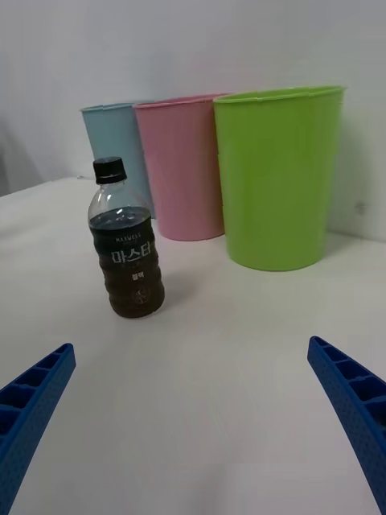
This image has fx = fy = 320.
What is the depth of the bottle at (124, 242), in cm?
35.4
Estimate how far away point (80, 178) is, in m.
1.045
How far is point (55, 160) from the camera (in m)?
1.110
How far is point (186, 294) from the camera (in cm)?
41.3
